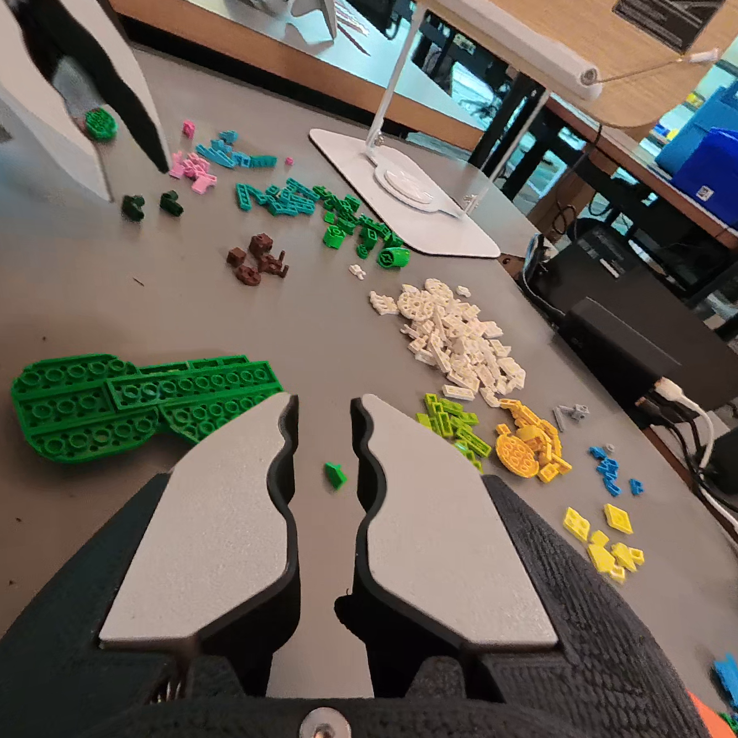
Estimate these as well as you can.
From the spot at (151, 8), how far is the spot at (544, 467)? Answer in cm.
=> about 57.2 centimeters
Which is farther from the spot the photo was taken from, the spot at (27, 193) or the spot at (500, 347)?
=> the spot at (500, 347)
Can you tell if the spot at (544, 467) is more than 20 centimeters away from the camera?
=> yes
